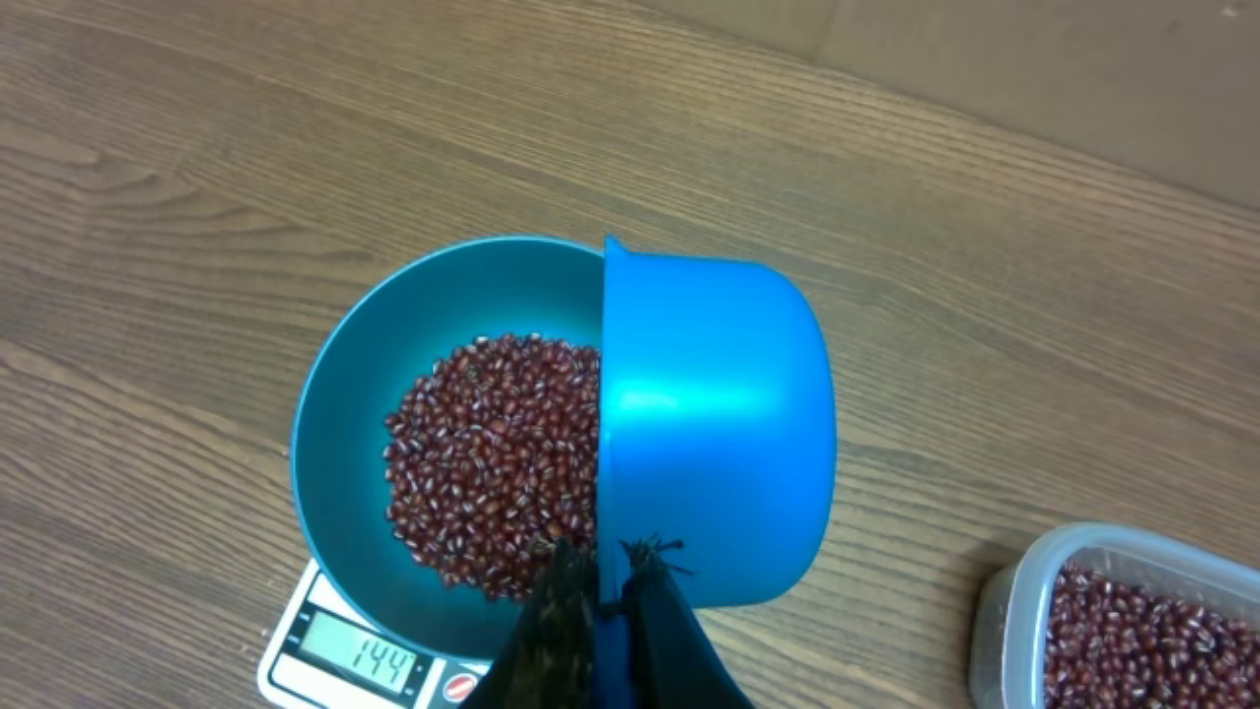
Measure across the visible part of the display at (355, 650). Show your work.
Physical span ≈ 5.2 cm
Opposite edges: (307, 629), (407, 674)
Span in the image = sqrt((407 - 307)^2 + (674 - 629)^2) = 110 px
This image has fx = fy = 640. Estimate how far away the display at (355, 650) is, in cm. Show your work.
Distance from the camera = focal length * physical span / span in the image = 640 * 5.2 / 110 = 30.3 cm
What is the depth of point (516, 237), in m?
0.273
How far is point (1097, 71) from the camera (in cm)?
38.9
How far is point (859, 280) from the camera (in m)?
0.395
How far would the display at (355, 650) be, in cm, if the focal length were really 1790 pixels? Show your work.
Distance from the camera = focal length * physical span / span in the image = 1790 * 5.2 / 110 = 84.6 cm
